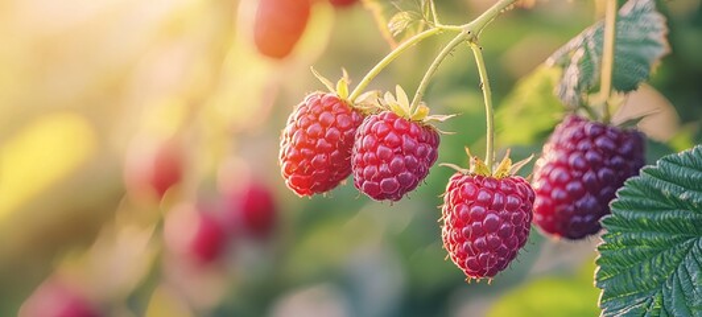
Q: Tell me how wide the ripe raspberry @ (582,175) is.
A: 1.6 cm
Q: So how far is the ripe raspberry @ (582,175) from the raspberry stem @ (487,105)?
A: 4.3 cm
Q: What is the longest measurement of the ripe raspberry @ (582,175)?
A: 2.4 cm
